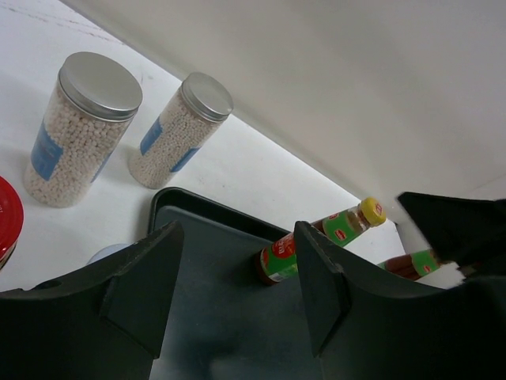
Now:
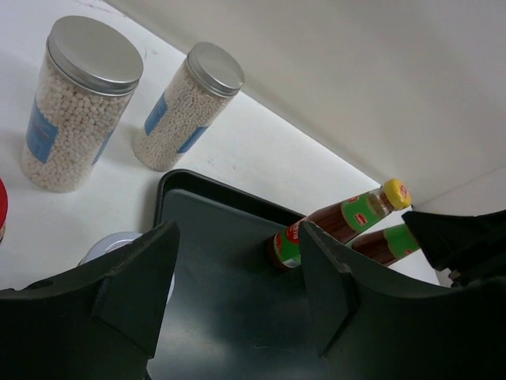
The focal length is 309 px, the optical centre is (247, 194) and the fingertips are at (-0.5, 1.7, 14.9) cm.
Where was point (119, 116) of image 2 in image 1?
[119, 139]
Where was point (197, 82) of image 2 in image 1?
[190, 109]
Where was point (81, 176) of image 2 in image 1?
[80, 192]
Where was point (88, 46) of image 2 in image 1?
[95, 78]
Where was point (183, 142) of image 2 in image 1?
[175, 161]
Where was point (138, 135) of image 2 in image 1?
[134, 155]
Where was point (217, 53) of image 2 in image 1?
[210, 83]
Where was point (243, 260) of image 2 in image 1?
[231, 275]
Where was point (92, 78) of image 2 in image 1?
[97, 106]
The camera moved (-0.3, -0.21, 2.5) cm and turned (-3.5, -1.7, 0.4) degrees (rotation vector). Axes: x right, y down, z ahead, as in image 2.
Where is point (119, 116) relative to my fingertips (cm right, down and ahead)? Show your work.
Match in image 1: (119, 139)
Lens distortion: small
Without the rotation = (119, 139) rotated by (3.5, 1.7, -0.4) degrees = (128, 121)
Parallax in x = 128 - 119 = 9 px, too small to triangulate
Depth by eye ≈ 23.9 cm
Right of the camera = (x - centre x) × depth / focal length = (119 - 247) × 23.9 / 309 = -9.9 cm
Down from the camera = (y - centre y) × depth / focal length = (116 - 194) × 23.9 / 309 = -6.0 cm
Offset = (right, down, depth) - fingertips = (-9.9, -6.0, 23.9) - (-0.5, 1.7, 14.9) = (-9.4, -7.7, 9.0) cm
If I closed now, would that point be between the fingertips? no
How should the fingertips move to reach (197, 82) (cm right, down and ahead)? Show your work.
Match in image 1: (190, 109)
Lens distortion: small
Without the rotation = (190, 109) rotated by (3.5, 1.7, -0.4) degrees = (198, 89)
Parallax in y = 89 - 82 = 7 px, too small to triangulate
Depth by eye ≈ 28.0 cm
Right of the camera = (x - centre x) × depth / focal length = (197 - 247) × 28.0 / 309 = -4.5 cm
Down from the camera = (y - centre y) × depth / focal length = (82 - 194) × 28.0 / 309 = -10.1 cm
Offset = (right, down, depth) - fingertips = (-4.5, -10.1, 28.0) - (-0.5, 1.7, 14.9) = (-4.0, -11.8, 13.1) cm
If I closed now, would that point be between the fingertips? no
